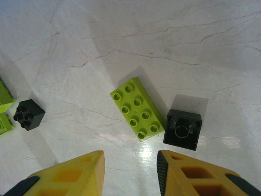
- Determine the distance from the lime brick at column 137, row 108 to the black square at column 183, row 129. In centimeters, please. Number only.
= 4.9
- Determine the distance from pixel column 223, row 159 to pixel column 12, row 68. In centimeters, please. Number only.
= 31.1
- Determine the distance from pixel column 237, row 100 to pixel column 107, row 177. In centimeters, please. Number only.
= 19.0
- Determine the distance from pixel column 189, row 61 to pixel column 201, row 92. In centimeters, please. Number only.
= 3.3
- Between the lime brick at column 137, row 108 and pixel column 12, row 68, which is nearer the lens?
= lime brick at column 137, row 108
- Find the depth of the black square at column 183, row 129. In centimeters, please. Number only.
= 15.5
